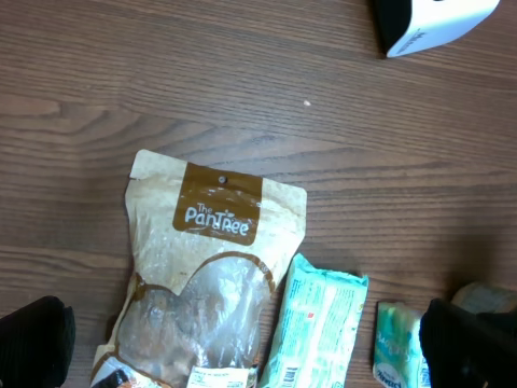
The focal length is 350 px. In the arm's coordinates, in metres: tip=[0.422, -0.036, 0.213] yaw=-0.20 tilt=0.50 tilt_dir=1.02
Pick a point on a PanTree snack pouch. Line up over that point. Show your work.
PanTree snack pouch: pixel (219, 220)
Going straight down, the gripper lands at: (191, 239)
Offset right in the picture ≈ 0.023 m
Offset up in the picture ≈ 0.015 m
Picture right, in the arm's axes = (cos(yaw), sin(yaw)) = (cos(-0.20), sin(-0.20)) = (0.980, -0.199)
Picture up, in the arm's axes = (-sin(yaw), cos(yaw)) = (0.199, 0.980)
Move = offset right * picture right + offset up * picture up = 0.023 * (0.980, -0.199) + 0.015 * (0.199, 0.980) = (0.026, 0.010) m
Target = tip + move = (0.422, -0.036) + (0.026, 0.010) = (0.448, -0.026) m
Distance to move = sqrt(0.026^2 + 0.010^2) = 0.028 m
Lined up to begin with (within 0.02 m)? 0.028 >= 0.02, so no
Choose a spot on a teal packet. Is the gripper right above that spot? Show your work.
Teal packet: pixel (324, 298)
Going straight down, the gripper lands at: (191, 239)
Offset right in the picture ≈ 0.116 m
Offset up in the picture ≈ -0.053 m
Picture right, in the arm's axes = (cos(yaw), sin(yaw)) = (cos(-0.20), sin(-0.20)) = (0.980, -0.199)
Picture up, in the arm's axes = (-sin(yaw), cos(yaw)) = (0.199, 0.980)
Move = offset right * picture right + offset up * picture up = 0.116 * (0.980, -0.199) + (-0.053) * (0.199, 0.980) = (0.103, -0.075) m
Target = tip + move = (0.422, -0.036) + (0.103, -0.075) = (0.525, -0.111) m
Distance to move = sqrt(0.103^2 + (-0.075)^2) = 0.127 m
Lined up (within 0.02 m)? 0.127 >= 0.02, so no
